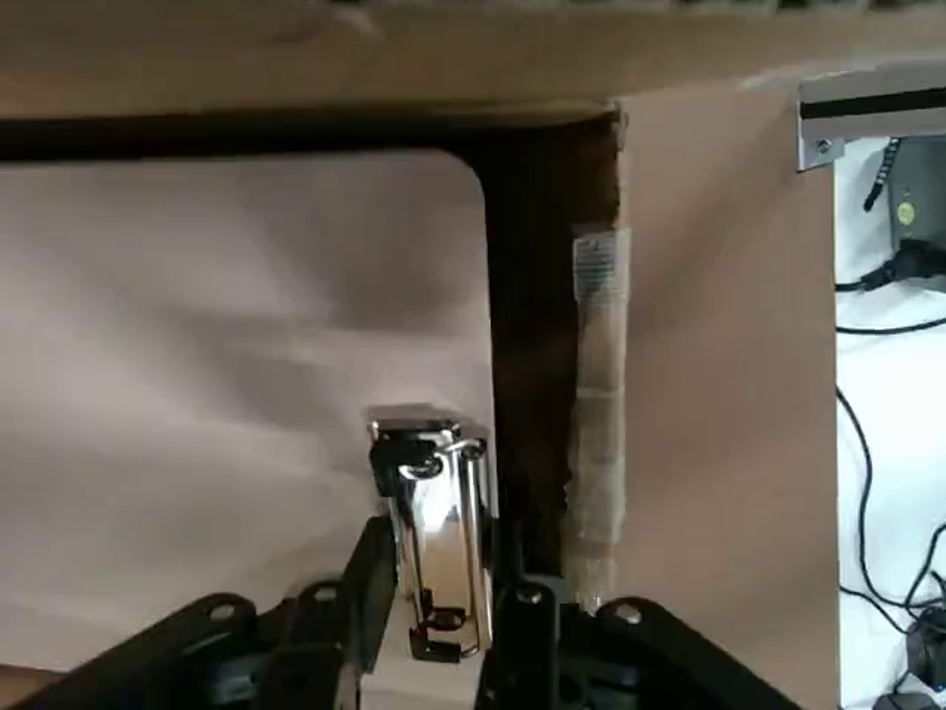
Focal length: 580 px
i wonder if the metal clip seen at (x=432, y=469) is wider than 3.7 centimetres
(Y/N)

N.

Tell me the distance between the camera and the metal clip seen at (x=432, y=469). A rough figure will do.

Its depth is about 14 centimetres.

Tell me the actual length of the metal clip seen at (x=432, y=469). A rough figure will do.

About 6 centimetres, I think.

